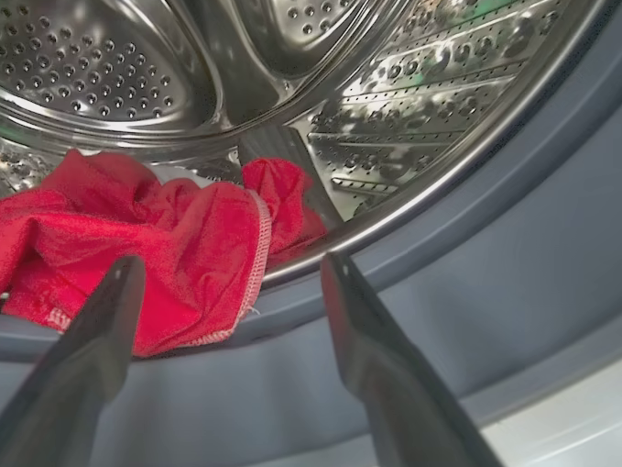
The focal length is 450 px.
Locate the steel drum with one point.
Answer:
(30,30)

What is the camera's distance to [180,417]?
0.169 meters

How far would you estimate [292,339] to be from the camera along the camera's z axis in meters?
0.189

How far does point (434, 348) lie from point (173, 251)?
0.318 feet

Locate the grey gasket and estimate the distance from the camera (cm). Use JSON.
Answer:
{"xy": [561, 241], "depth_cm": 15.0}

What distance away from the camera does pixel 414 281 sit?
0.597ft

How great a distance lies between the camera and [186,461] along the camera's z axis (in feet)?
0.526

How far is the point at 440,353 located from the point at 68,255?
134 mm

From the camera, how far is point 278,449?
6.46 inches

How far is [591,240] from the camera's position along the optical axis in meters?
0.143

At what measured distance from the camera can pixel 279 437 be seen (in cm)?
16.6

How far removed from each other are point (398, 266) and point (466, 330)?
35 millimetres

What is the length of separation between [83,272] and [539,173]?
0.159 m

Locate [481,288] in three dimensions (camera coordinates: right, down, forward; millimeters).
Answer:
(56, 18, 166)

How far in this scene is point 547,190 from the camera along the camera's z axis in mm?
155

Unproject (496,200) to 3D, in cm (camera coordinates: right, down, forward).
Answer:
(6.3, -1.2, 16.7)
